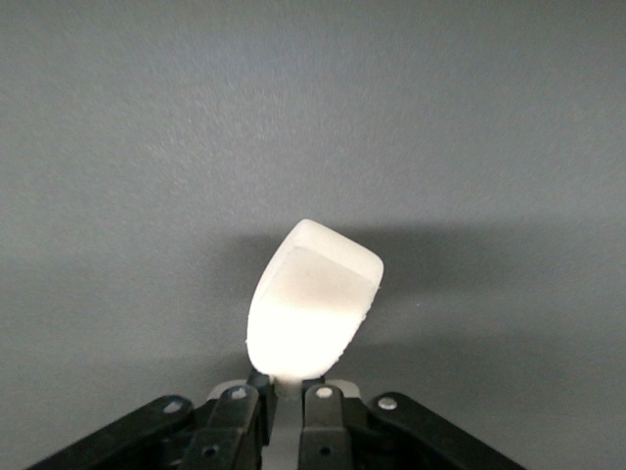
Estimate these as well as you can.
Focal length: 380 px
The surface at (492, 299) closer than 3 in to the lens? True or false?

false

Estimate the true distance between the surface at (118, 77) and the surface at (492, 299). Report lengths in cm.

about 19.7 cm

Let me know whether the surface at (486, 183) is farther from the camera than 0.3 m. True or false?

false

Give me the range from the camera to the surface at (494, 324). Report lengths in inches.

about 7.0 in

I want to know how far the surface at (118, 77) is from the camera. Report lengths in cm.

about 16.6 cm

